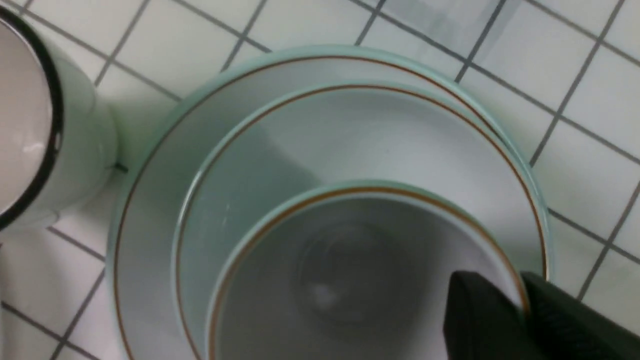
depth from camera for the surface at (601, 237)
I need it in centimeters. I'd say 20.8 centimeters.
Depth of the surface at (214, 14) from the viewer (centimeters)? Roughly 20.3 centimeters.
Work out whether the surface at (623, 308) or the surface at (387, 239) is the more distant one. the surface at (623, 308)
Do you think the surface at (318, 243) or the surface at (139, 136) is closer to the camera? The surface at (318, 243) is closer.
